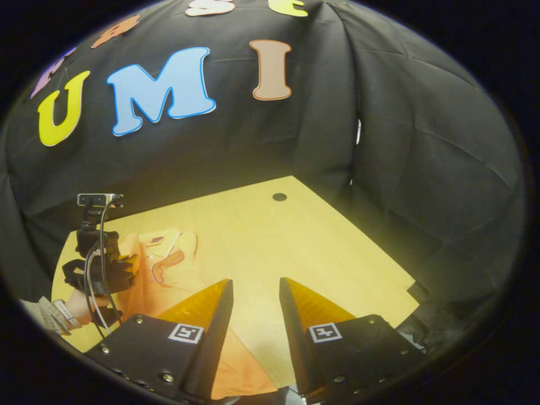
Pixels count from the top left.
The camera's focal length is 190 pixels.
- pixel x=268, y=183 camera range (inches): 30.4
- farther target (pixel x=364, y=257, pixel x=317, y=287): pixel x=364, y=257
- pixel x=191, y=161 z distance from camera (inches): 23.4
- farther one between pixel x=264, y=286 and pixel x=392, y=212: pixel x=392, y=212
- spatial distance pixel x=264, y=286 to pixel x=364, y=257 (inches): 10.4
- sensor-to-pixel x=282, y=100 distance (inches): 22.6
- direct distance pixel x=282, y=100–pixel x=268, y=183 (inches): 15.7
